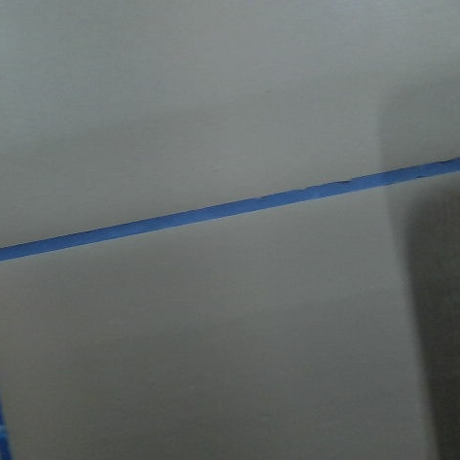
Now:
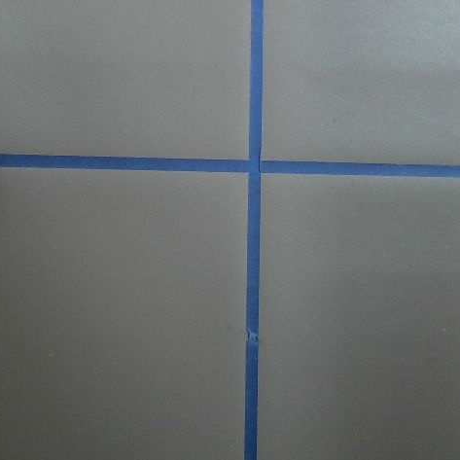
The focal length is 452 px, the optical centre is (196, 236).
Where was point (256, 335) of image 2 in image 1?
[3, 427]
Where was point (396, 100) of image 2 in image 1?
[91, 163]
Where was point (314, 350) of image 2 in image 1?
[63, 431]
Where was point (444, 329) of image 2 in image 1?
[192, 385]
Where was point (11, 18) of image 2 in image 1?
out of view
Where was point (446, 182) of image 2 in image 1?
[161, 234]
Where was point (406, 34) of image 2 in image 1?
[88, 92]
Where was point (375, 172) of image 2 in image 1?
[86, 241]
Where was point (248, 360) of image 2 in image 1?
[0, 452]
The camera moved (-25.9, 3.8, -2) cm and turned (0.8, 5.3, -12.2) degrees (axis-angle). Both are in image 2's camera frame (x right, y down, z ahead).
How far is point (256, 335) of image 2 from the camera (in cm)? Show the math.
Same point in image 1: (3, 427)
Lens distortion: small
Without the rotation = (3, 427) rotated by (-0.8, -5.3, 12.2) degrees = (-89, 392)
Disparity in x = -89 - 256 = -345 px
Pixels from centre = -89 - 196 = -285 px
Depth = (focal length · move right - pixels from centre · move ahead) / disparity = (452 · (-25.9) - (-285) · (-2)) / (-345) = (-11706.8 - 570) / (-345) = -12276.8 / (-345) = 35.6 cm
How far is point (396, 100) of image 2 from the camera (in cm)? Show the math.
Same point in image 1: (91, 163)
Lens distortion: small
Without the rotation = (91, 163) rotated by (-0.8, -5.3, 12.2) degrees = (64, 142)
Disparity in x = 64 - 396 = -332 px
Pixels from centre = 64 - 196 = -132 px
Depth = (focal length · move right - pixels from centre · move ahead) / disparity = (452 · (-25.9) - (-132) · (-2)) / (-332) = (-11706.8 - 264) / (-332) = -11970.8 / (-332) = 36.1 cm
